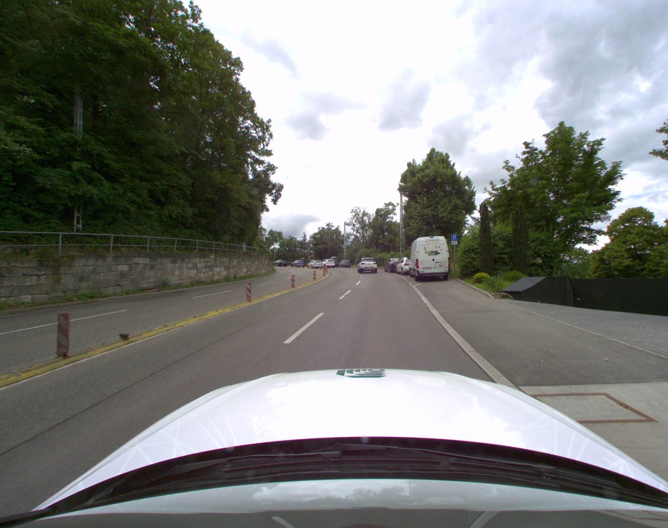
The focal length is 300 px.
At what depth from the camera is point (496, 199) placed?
1740cm

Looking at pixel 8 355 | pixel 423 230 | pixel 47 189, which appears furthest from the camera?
pixel 423 230

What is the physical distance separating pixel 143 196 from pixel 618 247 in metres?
40.2

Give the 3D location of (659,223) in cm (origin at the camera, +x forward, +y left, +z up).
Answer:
(2714, -3268, 400)

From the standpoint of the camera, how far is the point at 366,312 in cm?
827

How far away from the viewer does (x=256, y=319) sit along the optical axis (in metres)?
7.54

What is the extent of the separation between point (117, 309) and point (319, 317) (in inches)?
276

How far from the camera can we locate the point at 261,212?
33184 mm

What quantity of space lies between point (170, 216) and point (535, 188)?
2171 cm

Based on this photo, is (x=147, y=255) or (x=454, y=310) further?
(x=147, y=255)

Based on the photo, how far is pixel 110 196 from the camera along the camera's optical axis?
14.5 meters

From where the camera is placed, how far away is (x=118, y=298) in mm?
13045

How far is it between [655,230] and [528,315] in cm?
3510

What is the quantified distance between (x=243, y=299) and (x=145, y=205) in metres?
9.91

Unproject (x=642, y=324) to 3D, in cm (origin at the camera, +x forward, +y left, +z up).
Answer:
(584, -655, -127)

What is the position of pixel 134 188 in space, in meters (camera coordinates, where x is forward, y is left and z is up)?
(15.97, 10.10, 3.85)

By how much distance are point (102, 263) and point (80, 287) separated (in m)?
1.30

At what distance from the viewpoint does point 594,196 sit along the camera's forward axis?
1372cm

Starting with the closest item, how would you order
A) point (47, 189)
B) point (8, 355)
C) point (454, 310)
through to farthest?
1. point (8, 355)
2. point (454, 310)
3. point (47, 189)

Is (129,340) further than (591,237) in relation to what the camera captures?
No

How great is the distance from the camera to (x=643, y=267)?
26.6 metres

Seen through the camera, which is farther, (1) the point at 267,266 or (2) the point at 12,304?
(1) the point at 267,266

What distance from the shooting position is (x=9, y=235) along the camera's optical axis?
11531 mm
